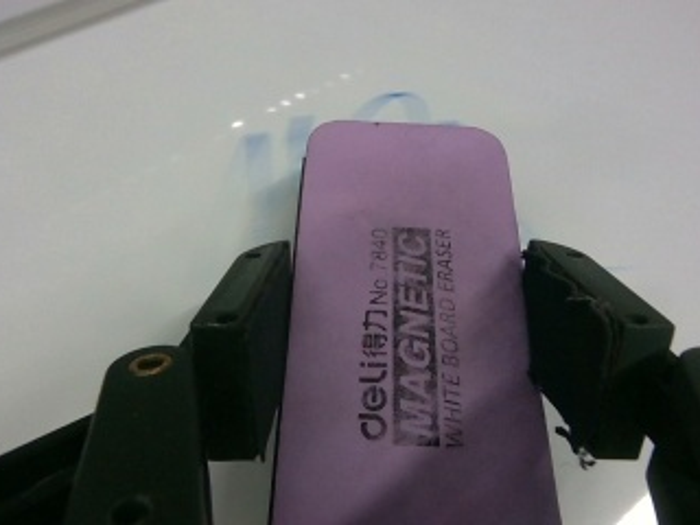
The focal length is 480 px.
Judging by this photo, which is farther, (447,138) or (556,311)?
(447,138)

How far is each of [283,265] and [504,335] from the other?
1.68 inches

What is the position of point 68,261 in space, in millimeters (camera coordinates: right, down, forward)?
(-78, 0, 134)

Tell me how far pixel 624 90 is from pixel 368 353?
154 millimetres

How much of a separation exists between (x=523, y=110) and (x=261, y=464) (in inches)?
5.54

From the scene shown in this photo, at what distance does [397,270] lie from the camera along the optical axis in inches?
3.58

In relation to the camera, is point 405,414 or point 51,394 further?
point 51,394

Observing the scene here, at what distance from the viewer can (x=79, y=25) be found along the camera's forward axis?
0.18m

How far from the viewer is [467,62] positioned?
175mm

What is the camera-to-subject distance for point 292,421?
0.08 meters

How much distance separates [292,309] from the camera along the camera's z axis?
0.09m

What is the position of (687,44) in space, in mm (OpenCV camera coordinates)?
(136, -87, 185)

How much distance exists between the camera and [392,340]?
85 mm

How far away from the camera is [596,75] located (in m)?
0.17

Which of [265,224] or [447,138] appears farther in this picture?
[265,224]

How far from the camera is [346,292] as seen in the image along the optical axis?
8.9cm

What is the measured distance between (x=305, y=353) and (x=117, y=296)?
0.234ft

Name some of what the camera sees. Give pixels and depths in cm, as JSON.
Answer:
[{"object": "purple eraser", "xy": [407, 329], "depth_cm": 8.6}]
